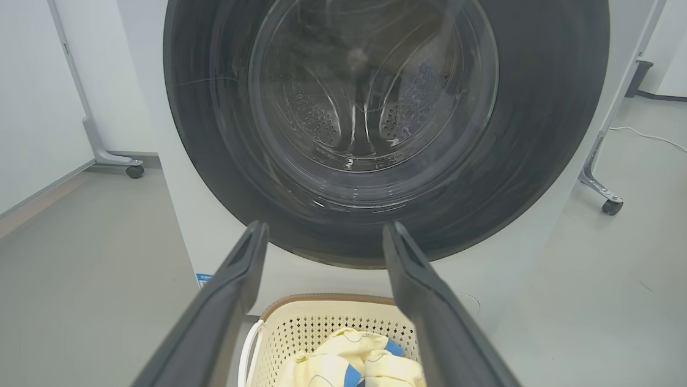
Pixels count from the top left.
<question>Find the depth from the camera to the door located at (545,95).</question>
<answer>~33 cm</answer>
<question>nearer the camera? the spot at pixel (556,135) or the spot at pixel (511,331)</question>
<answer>the spot at pixel (556,135)</answer>
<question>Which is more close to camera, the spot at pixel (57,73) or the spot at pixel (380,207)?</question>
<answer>the spot at pixel (380,207)</answer>
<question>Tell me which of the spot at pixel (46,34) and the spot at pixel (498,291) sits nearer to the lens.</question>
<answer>the spot at pixel (498,291)</answer>
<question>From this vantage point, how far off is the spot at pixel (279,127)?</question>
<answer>~41 cm</answer>
